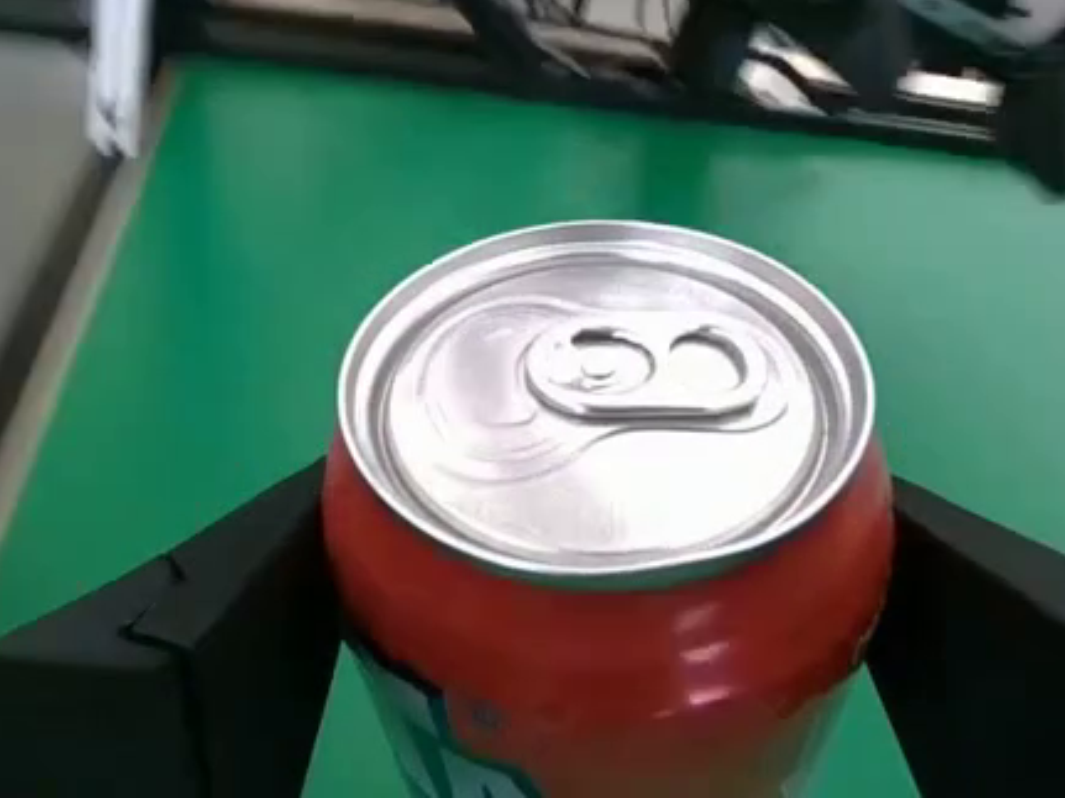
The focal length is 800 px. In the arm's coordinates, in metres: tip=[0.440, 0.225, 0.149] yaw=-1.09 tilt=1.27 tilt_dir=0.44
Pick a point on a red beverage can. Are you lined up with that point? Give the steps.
Red beverage can: at (604, 465)
Going straight down, the gripper lands at: (600, 490)
Offset right in the image ≈ -0.006 m
Offset up in the image ≈ -0.020 m, after correcting for the viewing angle (in raw pixels, the point is above the landing spot)
Image right, in the arm's axes = (cos(yaw), sin(yaw)) = (cos(-1.09), sin(-1.09)) = (0.462, -0.887)
Image up, in the arm's axes = (-sin(yaw), cos(yaw)) = (0.887, 0.462)
Move = offset right · image right + offset up · image up = -0.006 · (0.462, -0.887) + (-0.020) · (0.887, 0.462) = (-0.021, -0.004) m
Target = tip + move = (0.440, 0.225) + (-0.021, -0.004) = (0.419, 0.221) m
Distance to move = √((-0.021)² + (-0.004)²) = 0.021 m
Lined up (within 0.02 m)? 0.021 ≥ 0.02, so no
